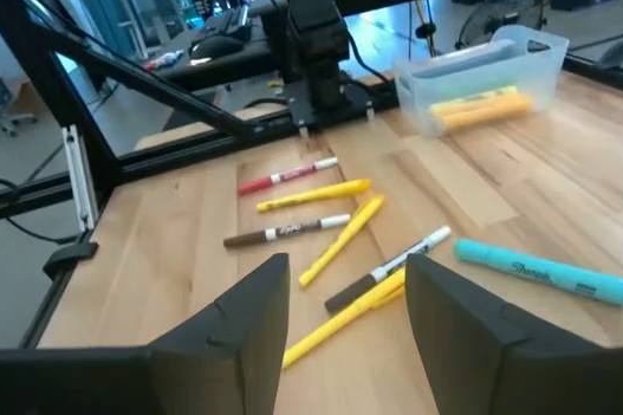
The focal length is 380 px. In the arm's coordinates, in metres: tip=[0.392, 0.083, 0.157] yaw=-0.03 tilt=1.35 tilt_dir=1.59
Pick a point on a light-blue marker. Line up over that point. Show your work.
Light-blue marker: pixel (543, 273)
Going straight down, the gripper lands: below the picture
Error right in the picture ≈ 0.129 m
Error up in the picture ≈ 0.129 m
Picture right, in the arm's axes = (cos(yaw), sin(yaw)) = (cos(-0.03), sin(-0.03)) = (1.000, -0.030)
Picture up, in the arm's axes = (-sin(yaw), cos(yaw)) = (0.030, 1.000)
Move = error right × picture right + error up × picture up = 0.129 × (1.000, -0.030) + 0.129 × (0.030, 1.000) = (0.133, 0.125) m
Goal = tip + move = (0.392, 0.083) + (0.133, 0.125) = (0.525, 0.208) m
Length of the move = √(0.133² + 0.125²) = 0.183 m
Already lined up (within 0.02 m)? 0.183 ≥ 0.02, so no
